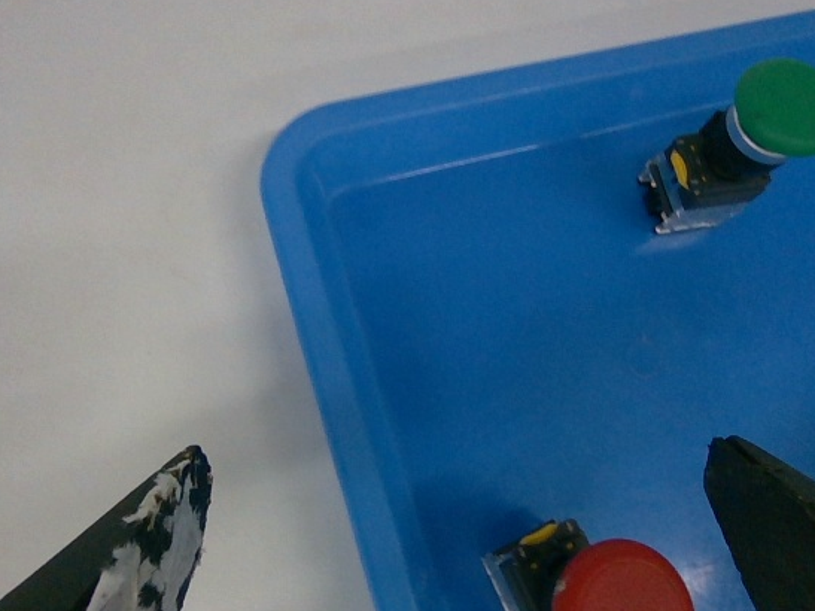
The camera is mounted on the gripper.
### Find the offset of the red button seen at [623, 607] from the fingertip point, expressed in the gripper frame. I need it in centimetres. Positive means left and down and forward.
(-4.6, +6.9, +2.2)

